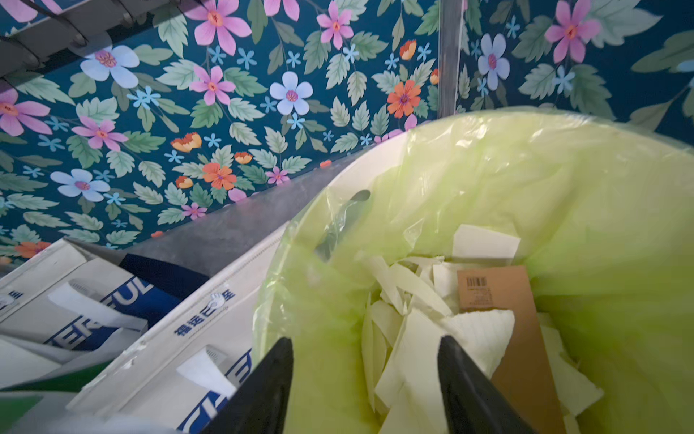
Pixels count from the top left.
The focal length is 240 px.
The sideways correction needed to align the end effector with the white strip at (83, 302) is 35 cm to the left.
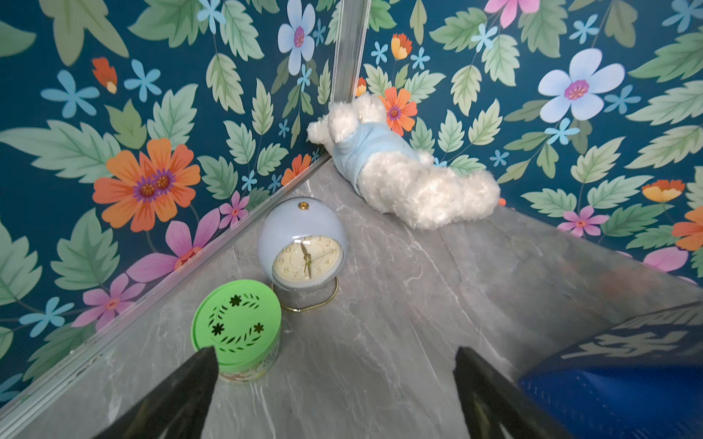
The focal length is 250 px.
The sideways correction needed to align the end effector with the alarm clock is 3 cm to the left.
